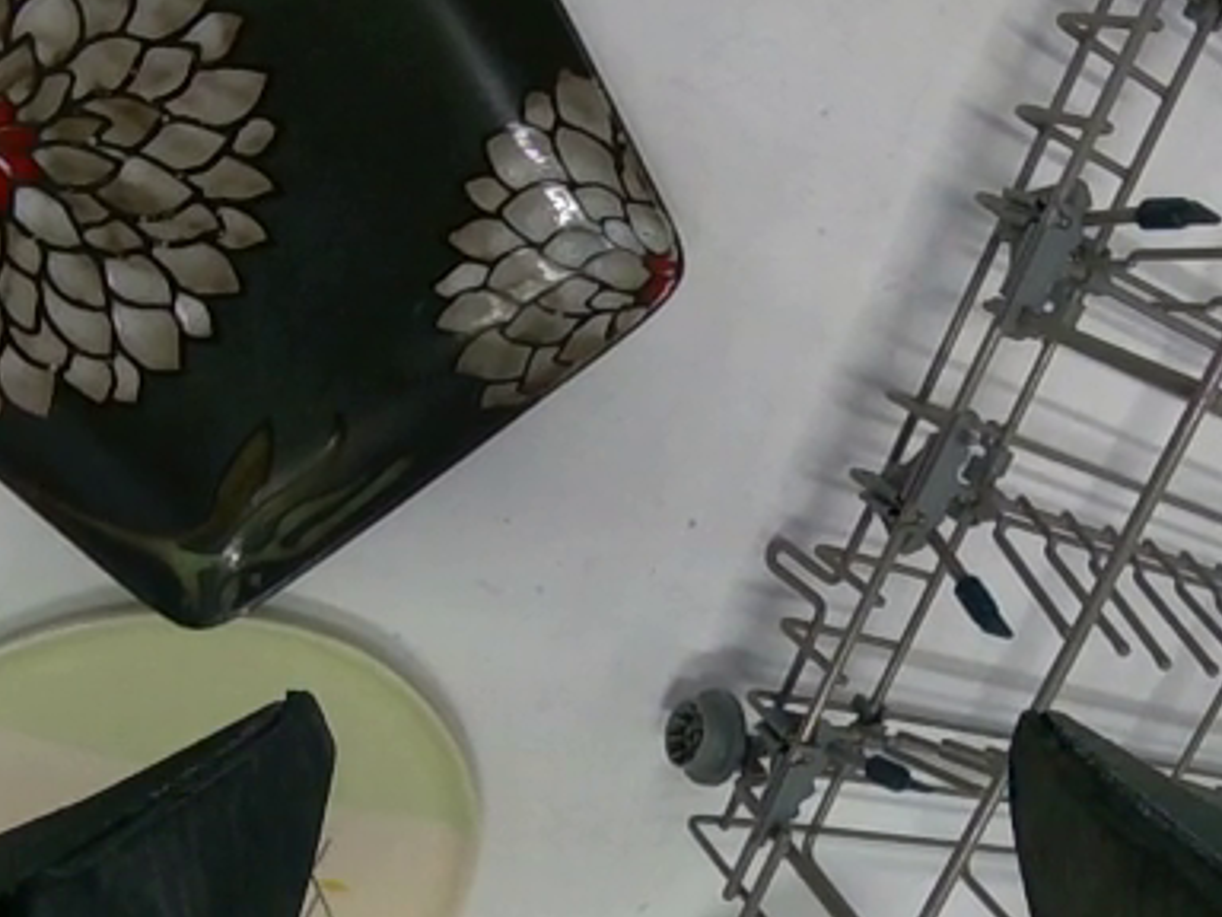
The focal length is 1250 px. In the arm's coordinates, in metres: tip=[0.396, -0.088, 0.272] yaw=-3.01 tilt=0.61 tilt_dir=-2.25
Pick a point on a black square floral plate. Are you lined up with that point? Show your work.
Black square floral plate: pixel (192, 144)
Going straight down, the gripper lands at: (298, 276)
Offset right in the image ≈ -0.022 m
Offset up in the image ≈ 0.037 m
Image right, in the arm's axes = (cos(yaw), sin(yaw)) = (cos(-3.01), sin(-3.01)) = (-0.991, -0.131)
Image up, in the arm's axes = (-sin(yaw), cos(yaw)) = (0.131, -0.991)
Move = offset right × image right + offset up × image up = -0.022 × (-0.991, -0.131) + 0.037 × (0.131, -0.991) = (0.027, -0.034) m
Goal = tip + move = (0.396, -0.088) + (0.027, -0.034) = (0.423, -0.122) m
Distance to move = √(0.027² + (-0.034)²) = 0.043 m
Lined up (within 0.02 m)? 0.043 ≥ 0.02, so no
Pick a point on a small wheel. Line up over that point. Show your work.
Small wheel: pixel (708, 730)
Going straight down, the gripper lands at: (298, 276)
Offset right in the image ≈ 0.115 m
Offset up in the image ≈ -0.171 m
Image right, in the arm's axes = (cos(yaw), sin(yaw)) = (cos(-3.01), sin(-3.01)) = (-0.991, -0.131)
Image up, in the arm's axes = (-sin(yaw), cos(yaw)) = (0.131, -0.991)
Move = offset right × image right + offset up × image up = 0.115 × (-0.991, -0.131) + (-0.171) × (0.131, -0.991) = (-0.136, 0.154) m
Goal = tip + move = (0.396, -0.088) + (-0.136, 0.154) = (0.260, 0.066) m
Distance to move = √((-0.136)² + 0.154²) = 0.205 m
Lined up before the move (within 0.02 m)? 0.205 ≥ 0.02, so no
